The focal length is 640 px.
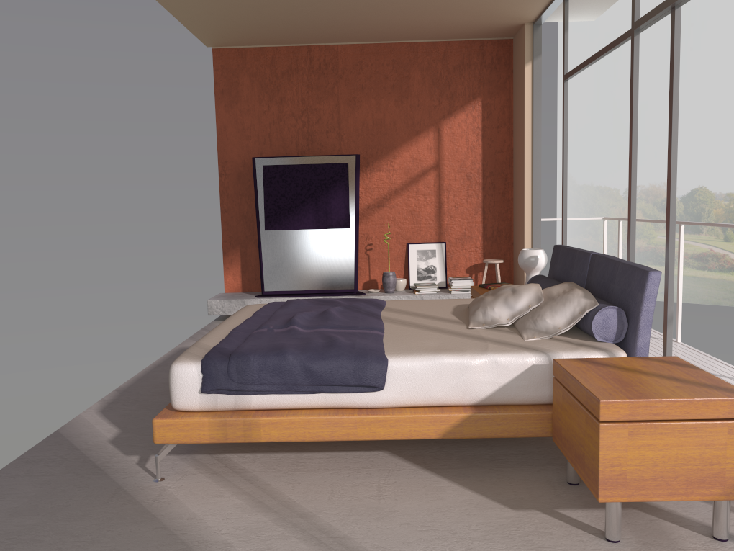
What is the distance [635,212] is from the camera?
4.30 metres

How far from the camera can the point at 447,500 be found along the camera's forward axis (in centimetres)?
278

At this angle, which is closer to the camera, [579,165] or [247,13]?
[247,13]

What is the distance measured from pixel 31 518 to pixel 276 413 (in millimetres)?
1116

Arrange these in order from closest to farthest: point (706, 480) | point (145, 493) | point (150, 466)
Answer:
point (706, 480)
point (145, 493)
point (150, 466)

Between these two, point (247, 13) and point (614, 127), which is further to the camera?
point (614, 127)

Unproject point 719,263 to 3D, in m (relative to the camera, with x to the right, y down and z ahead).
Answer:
(11.61, -0.38, 21.00)

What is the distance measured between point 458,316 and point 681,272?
2374mm

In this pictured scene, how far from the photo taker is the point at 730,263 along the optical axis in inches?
819

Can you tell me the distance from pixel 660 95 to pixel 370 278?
1820 cm

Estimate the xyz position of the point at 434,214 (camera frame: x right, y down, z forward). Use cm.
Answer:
(80, -72, 760)

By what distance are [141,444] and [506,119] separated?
5585mm

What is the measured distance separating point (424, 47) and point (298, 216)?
96.2 inches

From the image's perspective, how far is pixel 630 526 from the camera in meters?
2.52

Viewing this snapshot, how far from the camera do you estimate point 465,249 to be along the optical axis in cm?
763

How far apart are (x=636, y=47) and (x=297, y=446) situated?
3.31m

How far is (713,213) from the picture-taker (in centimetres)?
2097

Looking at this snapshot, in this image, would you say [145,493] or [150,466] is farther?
[150,466]

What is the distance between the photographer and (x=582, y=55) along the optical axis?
76.2 ft

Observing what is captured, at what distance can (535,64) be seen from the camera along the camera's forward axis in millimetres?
6796

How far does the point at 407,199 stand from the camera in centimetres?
758

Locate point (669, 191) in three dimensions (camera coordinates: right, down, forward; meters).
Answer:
(1.80, -0.50, 3.80)

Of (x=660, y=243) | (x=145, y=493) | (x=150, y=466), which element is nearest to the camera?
(x=145, y=493)
